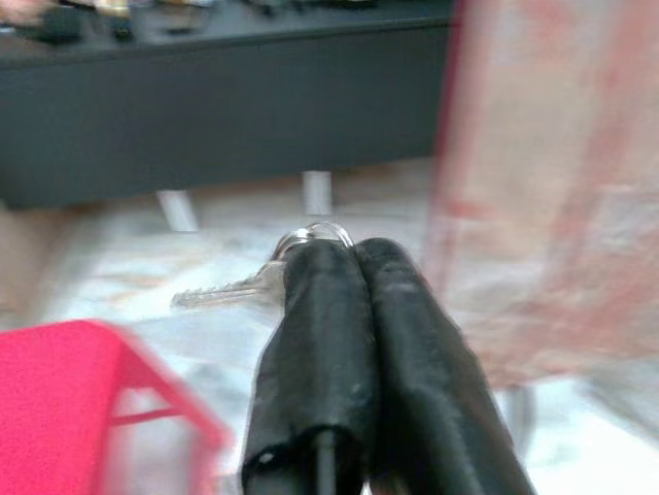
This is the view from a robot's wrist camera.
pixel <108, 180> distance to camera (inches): 37
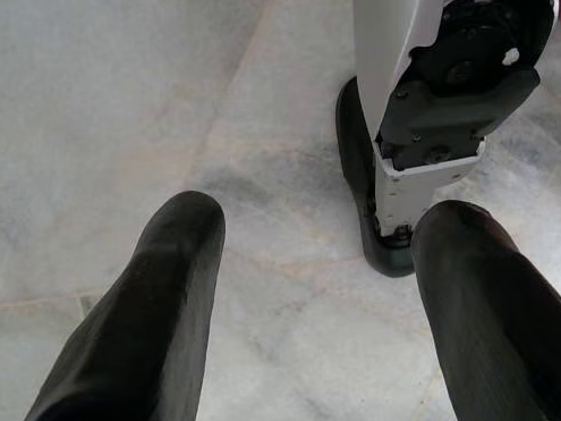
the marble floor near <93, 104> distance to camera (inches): 18
